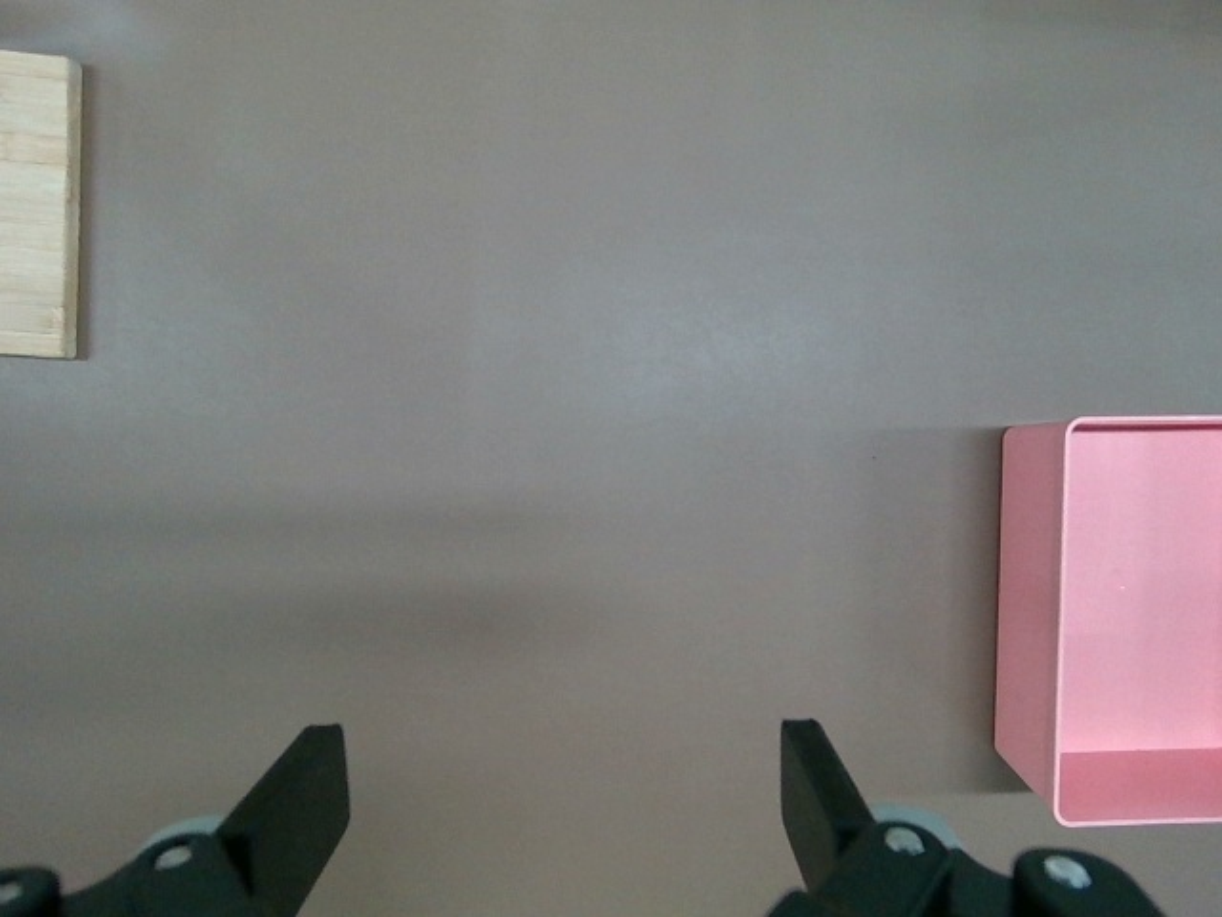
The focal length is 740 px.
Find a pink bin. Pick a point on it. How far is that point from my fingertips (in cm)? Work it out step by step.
Where the fingertips would meet: pixel (567, 730), depth ~ 16.4 cm
Pink bin: pixel (1110, 629), depth ~ 67.1 cm
Ahead = object depth - fingertip depth = 67.1 - 16.4 = 50.7 cm
Right of the fingertips ~ 46.4 cm
Down from the fingertips ~ 9.4 cm
Straight-line distance = sqrt(ahead**2 + right**2 + down**2) = sqrt(50.7**2 + 46.4**2 + 9.4**2) = 69.4 cm
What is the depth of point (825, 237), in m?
0.638
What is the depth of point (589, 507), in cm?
64.4
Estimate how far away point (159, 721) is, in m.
0.639
